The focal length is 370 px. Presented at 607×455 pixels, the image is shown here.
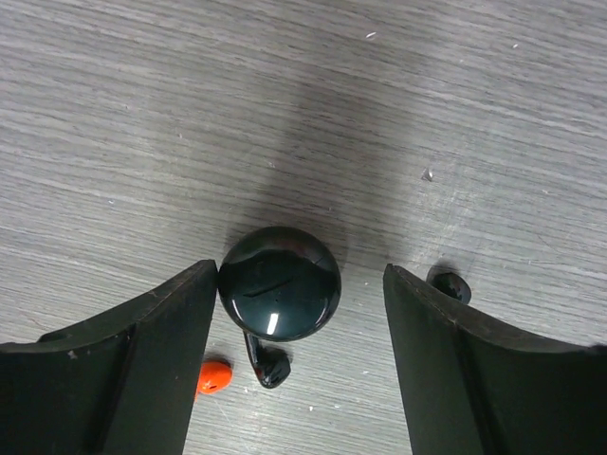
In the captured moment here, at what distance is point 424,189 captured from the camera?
0.469ft

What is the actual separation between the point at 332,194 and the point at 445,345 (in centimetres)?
7.5

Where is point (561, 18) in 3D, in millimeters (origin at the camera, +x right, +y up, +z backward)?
(83, 68, -119)

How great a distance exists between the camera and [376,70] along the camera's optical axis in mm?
128

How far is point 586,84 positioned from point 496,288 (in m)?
0.082

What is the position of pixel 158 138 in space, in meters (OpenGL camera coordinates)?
(-0.056, 0.035, -0.142)

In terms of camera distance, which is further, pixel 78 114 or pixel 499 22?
pixel 78 114

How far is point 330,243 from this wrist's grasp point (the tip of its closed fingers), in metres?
0.018

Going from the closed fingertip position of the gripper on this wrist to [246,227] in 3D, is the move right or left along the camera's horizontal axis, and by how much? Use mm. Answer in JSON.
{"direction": "left", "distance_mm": 21}

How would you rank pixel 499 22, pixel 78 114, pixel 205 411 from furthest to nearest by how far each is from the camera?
1. pixel 205 411
2. pixel 78 114
3. pixel 499 22

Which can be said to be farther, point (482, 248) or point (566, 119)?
point (482, 248)

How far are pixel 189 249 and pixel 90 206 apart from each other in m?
0.045

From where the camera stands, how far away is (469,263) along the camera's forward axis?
0.154m

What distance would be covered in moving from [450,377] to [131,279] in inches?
5.50

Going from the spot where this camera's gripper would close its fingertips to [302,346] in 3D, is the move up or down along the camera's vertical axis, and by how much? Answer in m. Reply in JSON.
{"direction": "down", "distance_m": 0.038}

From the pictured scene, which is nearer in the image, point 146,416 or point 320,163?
point 146,416

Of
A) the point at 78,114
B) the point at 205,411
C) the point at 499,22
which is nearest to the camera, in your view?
the point at 499,22

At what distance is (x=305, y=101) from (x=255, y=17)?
0.032 metres

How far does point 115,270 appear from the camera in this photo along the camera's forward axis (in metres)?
0.166

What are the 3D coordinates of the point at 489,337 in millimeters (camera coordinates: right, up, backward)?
(38, -22, -75)

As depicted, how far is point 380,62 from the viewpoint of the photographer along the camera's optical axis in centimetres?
12.7

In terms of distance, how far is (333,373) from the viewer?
180mm

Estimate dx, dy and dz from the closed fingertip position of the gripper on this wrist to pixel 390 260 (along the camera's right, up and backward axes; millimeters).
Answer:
(38, 4, -6)

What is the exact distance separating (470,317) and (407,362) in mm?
34

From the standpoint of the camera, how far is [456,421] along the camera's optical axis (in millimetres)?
81

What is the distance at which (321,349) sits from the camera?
0.574 feet

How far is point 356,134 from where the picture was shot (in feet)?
0.449
